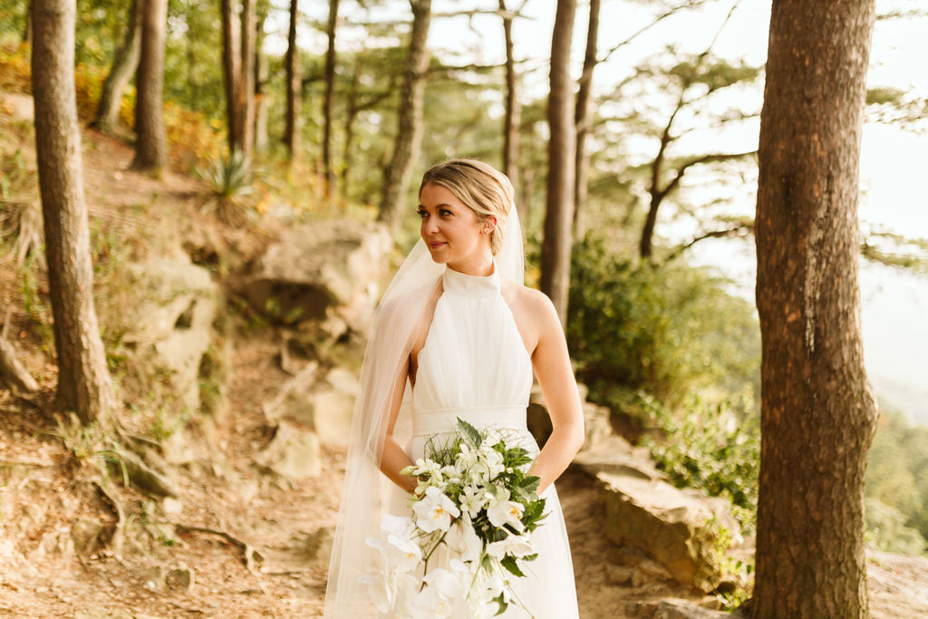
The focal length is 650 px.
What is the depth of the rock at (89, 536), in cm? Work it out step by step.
Edges: (85, 517), (85, 556)
True size ≈ 28.9 cm
Size in the image = 556 - 517 = 39 px
Distance = focal length * true size / size in the image = 650 * 28.9 / 39 = 481.7 cm
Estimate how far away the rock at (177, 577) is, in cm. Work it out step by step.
Edges: (165, 577), (194, 577)
True size ≈ 20.9 cm
Size in the image = 194 - 165 = 29 px
Distance = focal length * true size / size in the image = 650 * 20.9 / 29 = 468.4 cm
